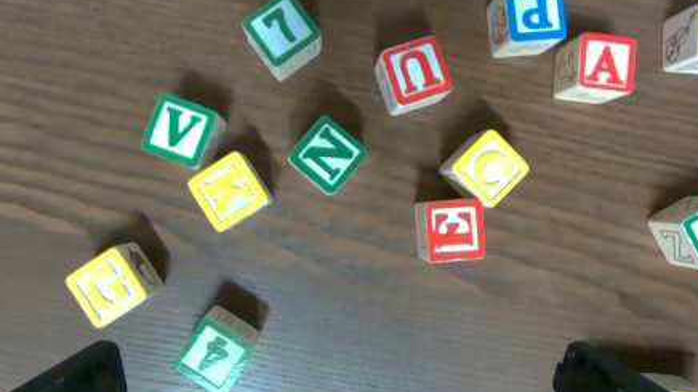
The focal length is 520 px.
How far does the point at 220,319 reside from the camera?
0.864 ft

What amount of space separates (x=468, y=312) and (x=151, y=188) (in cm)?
18.9

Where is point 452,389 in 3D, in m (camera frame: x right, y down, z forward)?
(0.058, 0.108, 0.293)

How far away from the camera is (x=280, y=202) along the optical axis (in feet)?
0.944

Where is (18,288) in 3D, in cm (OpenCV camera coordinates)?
(-18.0, 5.1, 27.8)

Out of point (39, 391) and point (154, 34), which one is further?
point (154, 34)

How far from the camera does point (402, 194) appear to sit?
292 millimetres

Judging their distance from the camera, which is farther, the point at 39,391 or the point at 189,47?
the point at 189,47

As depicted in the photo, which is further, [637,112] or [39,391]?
[637,112]

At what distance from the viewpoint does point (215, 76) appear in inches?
11.26

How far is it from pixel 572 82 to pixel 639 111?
0.187 ft

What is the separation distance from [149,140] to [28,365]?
14.5cm

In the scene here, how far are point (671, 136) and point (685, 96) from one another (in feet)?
0.082

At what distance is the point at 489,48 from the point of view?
0.296 metres

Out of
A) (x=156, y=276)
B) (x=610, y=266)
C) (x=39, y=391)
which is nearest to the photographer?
(x=39, y=391)

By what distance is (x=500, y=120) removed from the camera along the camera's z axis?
0.296 meters

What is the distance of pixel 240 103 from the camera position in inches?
11.29

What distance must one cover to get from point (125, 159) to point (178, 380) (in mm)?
125

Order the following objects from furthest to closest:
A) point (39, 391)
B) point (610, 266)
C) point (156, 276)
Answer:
point (610, 266) > point (156, 276) > point (39, 391)

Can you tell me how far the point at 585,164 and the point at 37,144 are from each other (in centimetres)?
30.6

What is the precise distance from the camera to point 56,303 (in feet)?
0.917

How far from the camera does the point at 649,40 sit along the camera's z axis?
30.2cm

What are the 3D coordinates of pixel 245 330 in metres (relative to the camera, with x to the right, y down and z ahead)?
(-0.054, 0.071, 0.273)
